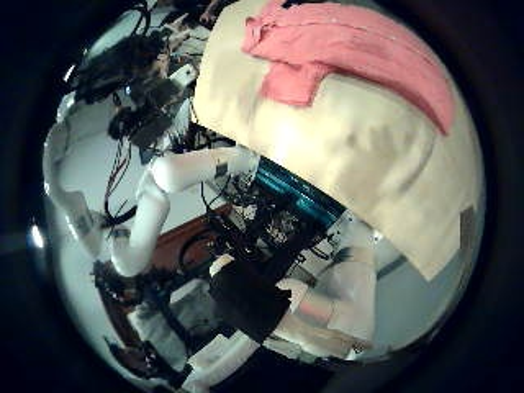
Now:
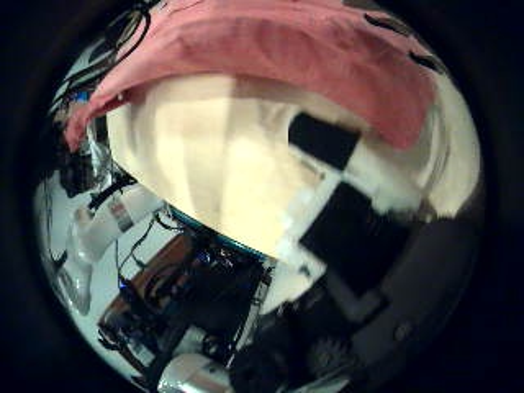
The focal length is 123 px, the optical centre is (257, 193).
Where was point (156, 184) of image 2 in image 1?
[271, 146]
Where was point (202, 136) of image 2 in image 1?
[341, 127]
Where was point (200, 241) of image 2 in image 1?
[284, 201]
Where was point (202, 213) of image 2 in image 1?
[314, 173]
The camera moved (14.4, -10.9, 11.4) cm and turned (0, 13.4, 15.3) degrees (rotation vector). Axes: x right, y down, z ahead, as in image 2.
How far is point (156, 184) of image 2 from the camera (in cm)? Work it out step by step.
Same point in image 1: (271, 146)
Lens distortion: too large to triangulate
Estimated depth ≈ 22.1 cm
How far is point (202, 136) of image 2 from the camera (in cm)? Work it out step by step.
Same point in image 1: (341, 127)
Lens distortion: too large to triangulate
Estimated depth ≈ 12.5 cm
